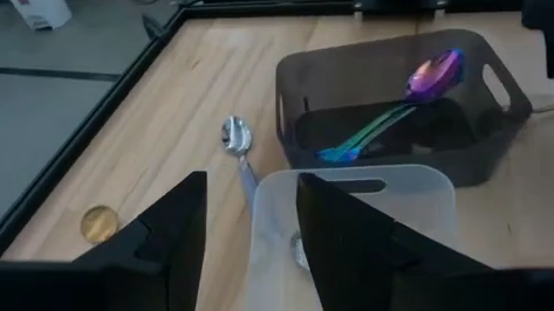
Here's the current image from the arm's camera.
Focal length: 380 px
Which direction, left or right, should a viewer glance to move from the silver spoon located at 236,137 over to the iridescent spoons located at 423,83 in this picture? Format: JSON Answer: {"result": "right"}
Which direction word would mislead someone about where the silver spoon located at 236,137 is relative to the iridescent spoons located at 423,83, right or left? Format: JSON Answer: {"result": "right"}
